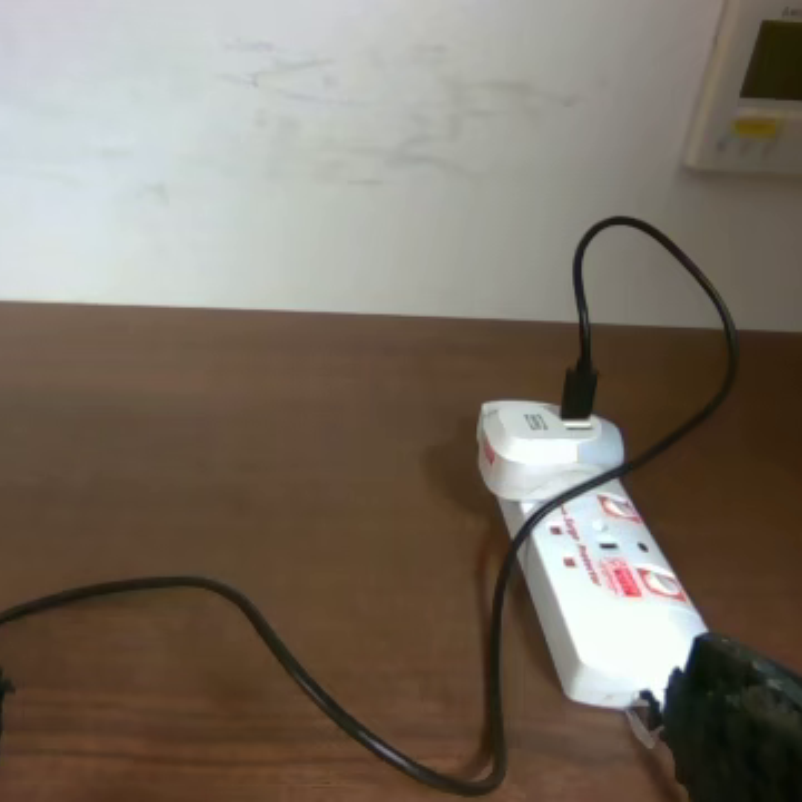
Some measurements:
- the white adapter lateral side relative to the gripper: right
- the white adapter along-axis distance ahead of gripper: 163 mm
